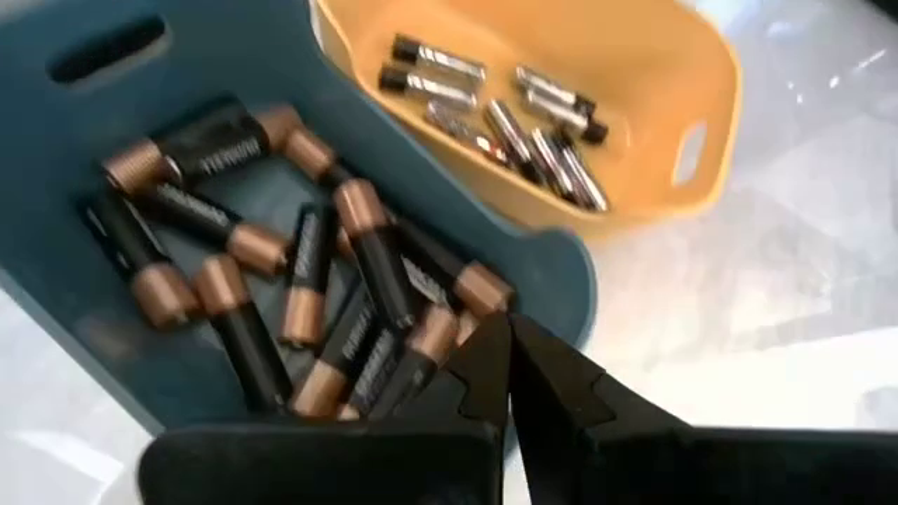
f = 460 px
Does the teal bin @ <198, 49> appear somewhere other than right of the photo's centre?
Yes
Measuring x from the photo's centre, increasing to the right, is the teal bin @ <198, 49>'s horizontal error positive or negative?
Negative
